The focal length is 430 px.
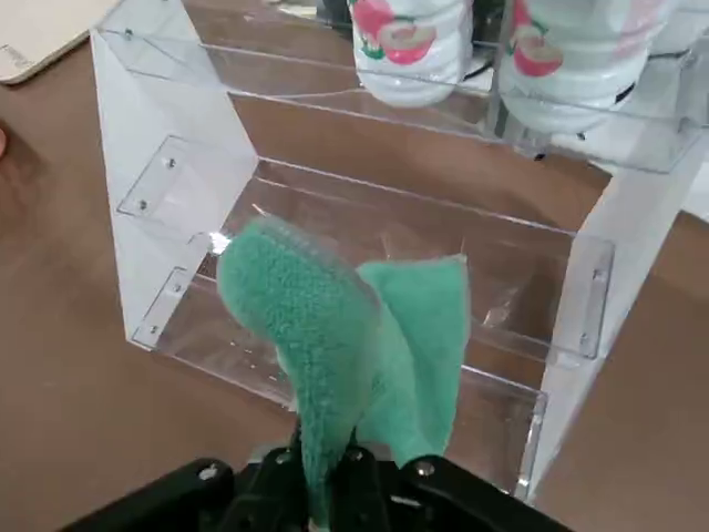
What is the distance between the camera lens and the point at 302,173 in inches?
18.73

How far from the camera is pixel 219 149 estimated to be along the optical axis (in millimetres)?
415

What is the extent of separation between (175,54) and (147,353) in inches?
10.52

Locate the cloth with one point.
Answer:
(343, 345)

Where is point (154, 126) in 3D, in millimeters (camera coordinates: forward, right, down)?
(335, -158, -111)

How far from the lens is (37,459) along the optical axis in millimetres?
373

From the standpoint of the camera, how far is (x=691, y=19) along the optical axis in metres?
0.208

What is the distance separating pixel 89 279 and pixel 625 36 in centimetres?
49.1

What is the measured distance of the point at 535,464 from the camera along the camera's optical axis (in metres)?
0.302

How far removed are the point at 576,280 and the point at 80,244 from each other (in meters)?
0.499

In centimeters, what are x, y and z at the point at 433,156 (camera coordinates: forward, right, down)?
(46.1, 8.4, -11.9)

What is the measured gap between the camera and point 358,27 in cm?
21.4

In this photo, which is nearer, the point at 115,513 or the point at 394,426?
the point at 115,513

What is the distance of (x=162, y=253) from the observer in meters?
0.384

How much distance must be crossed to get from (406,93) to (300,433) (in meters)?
0.183

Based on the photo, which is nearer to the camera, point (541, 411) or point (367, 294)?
point (367, 294)

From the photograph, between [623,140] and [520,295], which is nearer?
[623,140]

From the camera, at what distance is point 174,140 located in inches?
14.04
